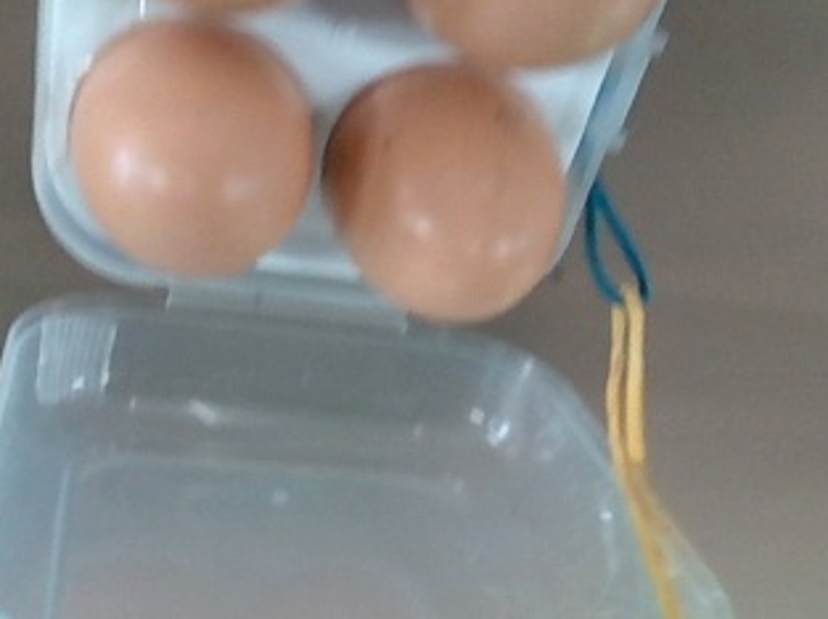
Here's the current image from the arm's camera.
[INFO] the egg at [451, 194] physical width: 4.2 cm
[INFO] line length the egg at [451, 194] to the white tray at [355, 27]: 3.4 cm
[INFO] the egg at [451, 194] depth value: 18.2 cm
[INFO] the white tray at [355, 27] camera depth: 18.1 cm
